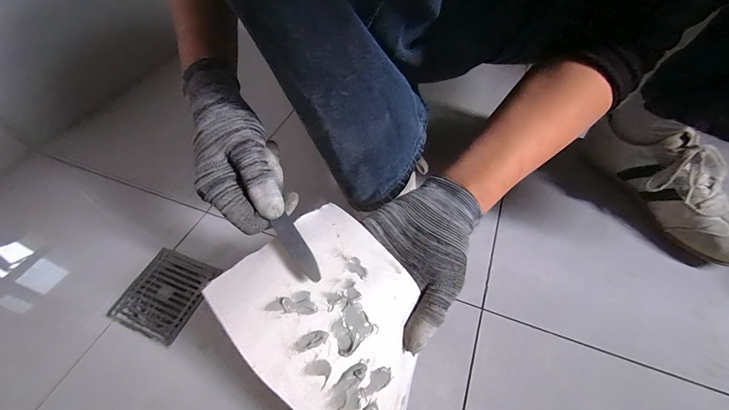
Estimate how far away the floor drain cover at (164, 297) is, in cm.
40.5
